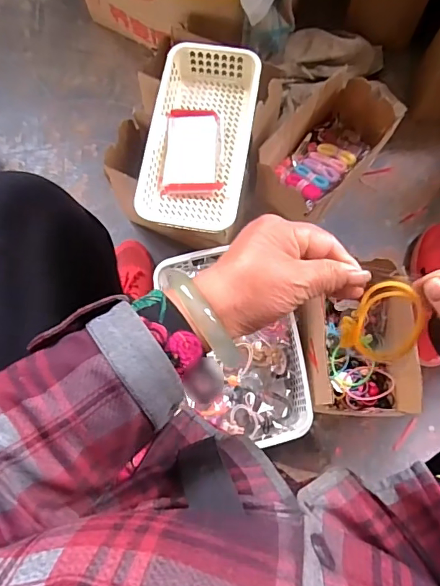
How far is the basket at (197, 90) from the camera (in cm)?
63.7
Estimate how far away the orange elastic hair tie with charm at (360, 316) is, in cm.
34.6
